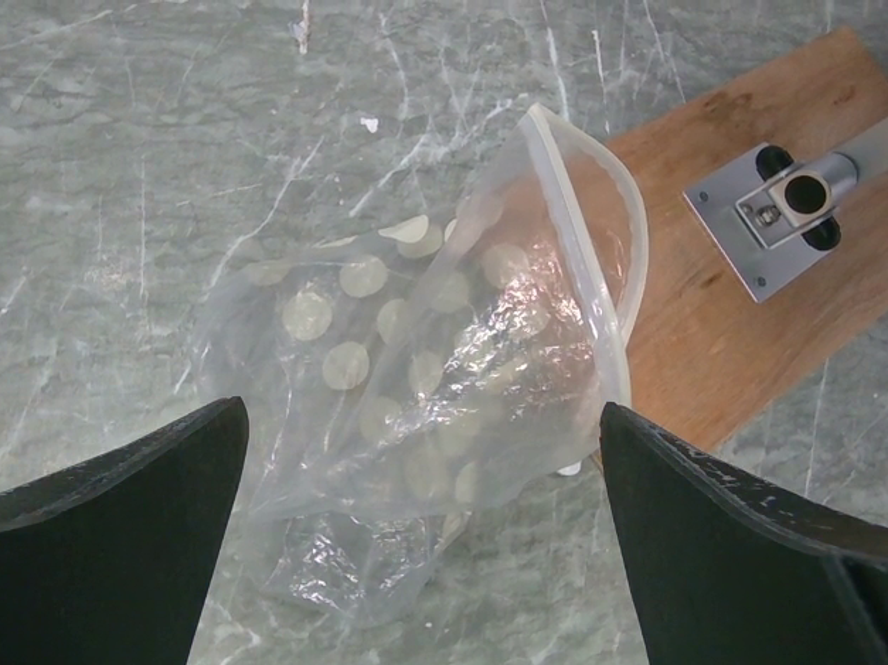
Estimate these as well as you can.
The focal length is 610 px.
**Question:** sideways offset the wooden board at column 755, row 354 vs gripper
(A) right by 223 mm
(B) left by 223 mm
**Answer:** A

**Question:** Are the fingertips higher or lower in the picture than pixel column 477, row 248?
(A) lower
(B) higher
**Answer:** A

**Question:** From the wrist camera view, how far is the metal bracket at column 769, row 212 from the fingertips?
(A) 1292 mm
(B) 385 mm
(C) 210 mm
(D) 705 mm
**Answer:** B

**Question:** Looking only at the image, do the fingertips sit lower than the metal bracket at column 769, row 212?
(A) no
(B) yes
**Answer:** B

